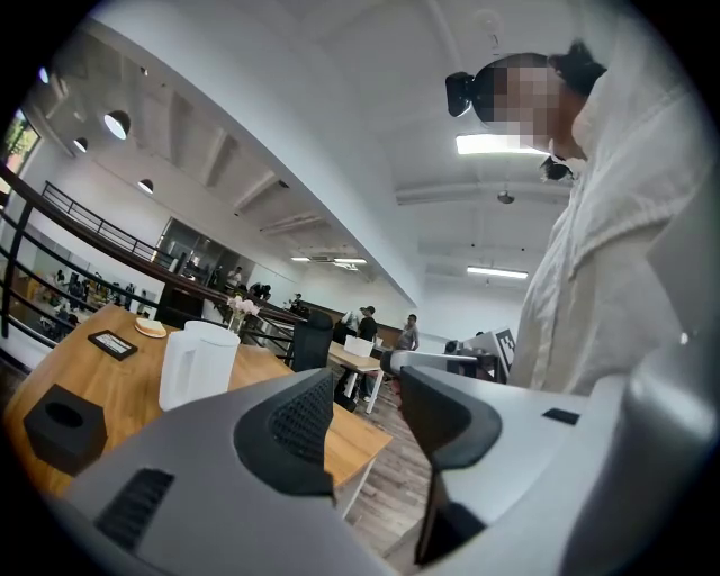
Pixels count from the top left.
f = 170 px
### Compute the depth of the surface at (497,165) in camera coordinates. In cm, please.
The surface at (497,165) lies at roughly 166.3 centimetres from the camera.

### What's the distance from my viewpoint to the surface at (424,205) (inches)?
Measured from the camera, the surface at (424,205) is 111.3 inches away.

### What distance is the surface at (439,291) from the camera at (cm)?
In camera coordinates, the surface at (439,291) has a depth of 457.2 centimetres.

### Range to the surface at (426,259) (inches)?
The estimated depth of the surface at (426,259) from the camera is 165.7 inches.

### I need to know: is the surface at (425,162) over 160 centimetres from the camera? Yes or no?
Yes.

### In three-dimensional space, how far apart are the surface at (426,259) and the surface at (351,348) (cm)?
The segment joining the surface at (426,259) and the surface at (351,348) has a length of 310.1 centimetres.

